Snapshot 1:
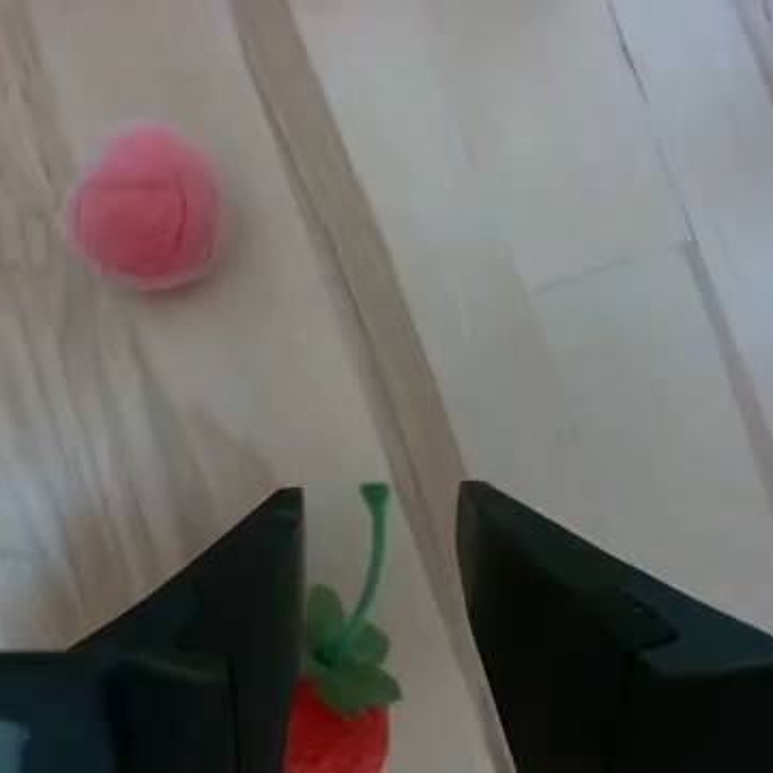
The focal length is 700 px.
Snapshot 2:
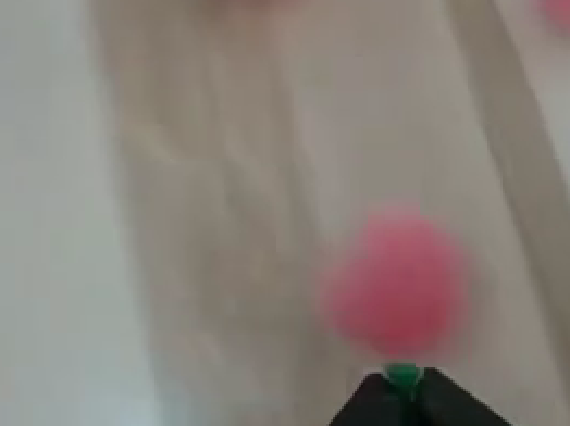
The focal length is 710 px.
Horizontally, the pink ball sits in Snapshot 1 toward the left.
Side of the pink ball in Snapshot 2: right.
